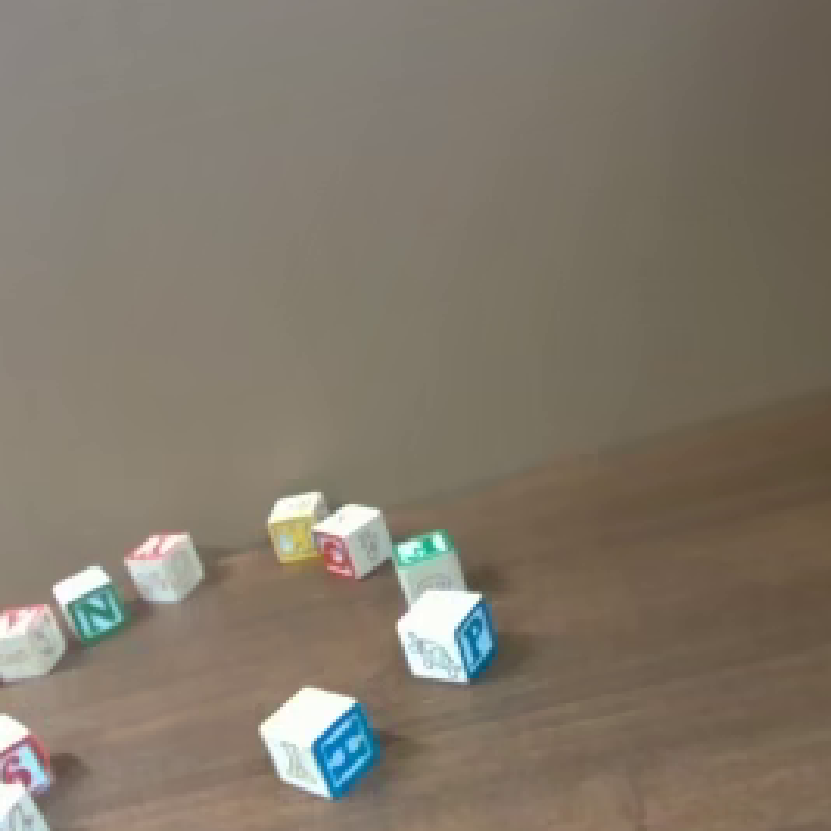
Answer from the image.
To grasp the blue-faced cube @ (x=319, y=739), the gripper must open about 0.044 metres.
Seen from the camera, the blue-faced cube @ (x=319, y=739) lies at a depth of 0.391 metres.
